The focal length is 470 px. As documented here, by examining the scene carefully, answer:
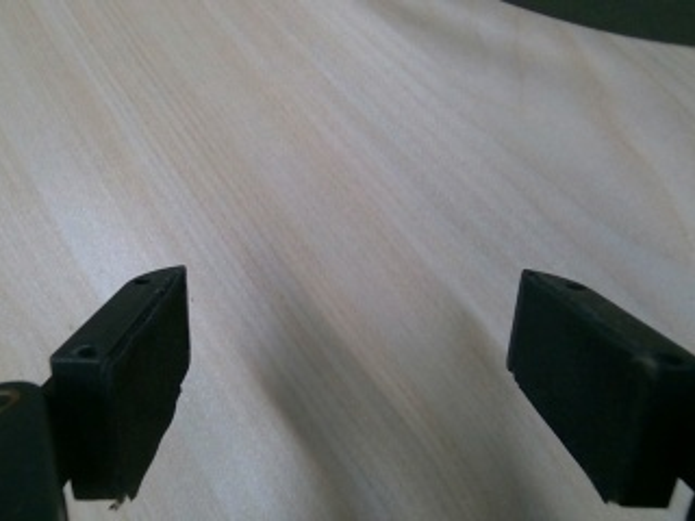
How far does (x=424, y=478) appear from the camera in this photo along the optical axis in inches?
4.62

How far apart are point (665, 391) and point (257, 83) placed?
0.12m

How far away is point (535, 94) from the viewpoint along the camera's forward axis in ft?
0.44

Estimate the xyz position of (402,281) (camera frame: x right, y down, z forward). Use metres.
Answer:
(0.014, 0.005, 0.127)

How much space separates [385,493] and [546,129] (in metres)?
0.10

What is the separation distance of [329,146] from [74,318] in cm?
8.9

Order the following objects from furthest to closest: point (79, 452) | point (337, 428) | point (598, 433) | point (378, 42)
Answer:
point (378, 42)
point (337, 428)
point (598, 433)
point (79, 452)

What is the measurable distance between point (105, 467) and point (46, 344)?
0.314 feet

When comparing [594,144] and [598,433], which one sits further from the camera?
[594,144]

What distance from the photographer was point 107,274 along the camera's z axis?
0.13 metres

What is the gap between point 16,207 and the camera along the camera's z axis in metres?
0.14

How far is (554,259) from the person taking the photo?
0.413 ft

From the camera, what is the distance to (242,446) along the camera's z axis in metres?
0.12

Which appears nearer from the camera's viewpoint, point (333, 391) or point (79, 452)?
point (79, 452)

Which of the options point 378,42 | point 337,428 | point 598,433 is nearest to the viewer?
point 598,433

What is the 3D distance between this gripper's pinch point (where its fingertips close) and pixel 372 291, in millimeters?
17

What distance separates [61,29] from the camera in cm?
15.0

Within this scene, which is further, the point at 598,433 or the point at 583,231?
the point at 583,231

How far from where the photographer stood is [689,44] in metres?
0.14

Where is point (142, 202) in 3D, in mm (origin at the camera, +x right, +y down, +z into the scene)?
(-61, -17, 136)

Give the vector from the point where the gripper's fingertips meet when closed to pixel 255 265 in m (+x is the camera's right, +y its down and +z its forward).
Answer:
(-0.024, -0.005, 0.018)

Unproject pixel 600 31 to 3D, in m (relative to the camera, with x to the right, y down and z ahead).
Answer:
(0.070, -0.064, 0.138)

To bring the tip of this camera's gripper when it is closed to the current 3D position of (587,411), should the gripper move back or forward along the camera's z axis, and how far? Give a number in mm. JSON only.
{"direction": "back", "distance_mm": 37}

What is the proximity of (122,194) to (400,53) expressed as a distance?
9.3cm

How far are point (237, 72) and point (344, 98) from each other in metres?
0.04

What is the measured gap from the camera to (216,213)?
0.13 meters

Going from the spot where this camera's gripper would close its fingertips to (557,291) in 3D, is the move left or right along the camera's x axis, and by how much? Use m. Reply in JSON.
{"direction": "right", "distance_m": 0.037}
